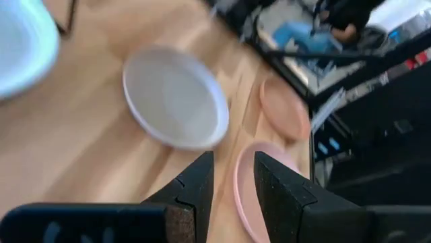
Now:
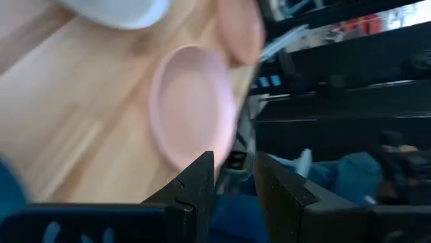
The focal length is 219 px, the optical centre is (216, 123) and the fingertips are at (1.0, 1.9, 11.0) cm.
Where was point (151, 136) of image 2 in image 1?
[242, 224]
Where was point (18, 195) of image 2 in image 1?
out of view
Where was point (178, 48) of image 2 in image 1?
[243, 148]
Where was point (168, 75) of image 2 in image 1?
[241, 173]
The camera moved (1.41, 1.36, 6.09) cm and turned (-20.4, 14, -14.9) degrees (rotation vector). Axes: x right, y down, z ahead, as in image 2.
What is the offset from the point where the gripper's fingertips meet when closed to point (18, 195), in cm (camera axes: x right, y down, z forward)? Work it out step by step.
Same point in image 1: out of view, so can't triangulate
Estimated depth ≈ 17.4 cm
Right of the camera ≈ -16.0 cm
Down from the camera ≈ 5.8 cm
From the fingertips = (right, down, depth) - fingertips = (-16.0, 5.8, 17.4) - (1.0, 1.9, 11.0) = (-17.0, 3.9, 6.4) cm
If I closed now, would that point be between the fingertips? no
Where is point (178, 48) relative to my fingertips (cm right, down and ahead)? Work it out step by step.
Same point in image 1: (243, 148)
Lens distortion: small
Corrected for the turn = (243, 148) rotated by (20.4, -14, 14.9) degrees = (192, 69)
Parallax in y = 69 - 48 = 21 px
Pixels from centre = 69 - 123 = -54 px
Depth = (focal length × move down - pixels from centre × move ahead) / parallax = (219 × 1.36 - (-54) × 6.09) / 21 = (297.84 - (-328.86)) / 21 = 626.7 / 21 = 29.8 cm
Right of the camera = (x - centre x) × depth / focal length = (178 - 216) × 29.8 / 219 = -5.2 cm
Down from the camera = (y - centre y) × depth / focal length = (48 - 123) × 29.8 / 219 = -10.2 cm
From the fingertips = (right, down, depth) - fingertips = (-5.2, -10.2, 29.8) - (1.0, 1.9, 11.0) = (-6.2, -12.1, 18.8) cm
If I closed now, would that point be between the fingertips? no
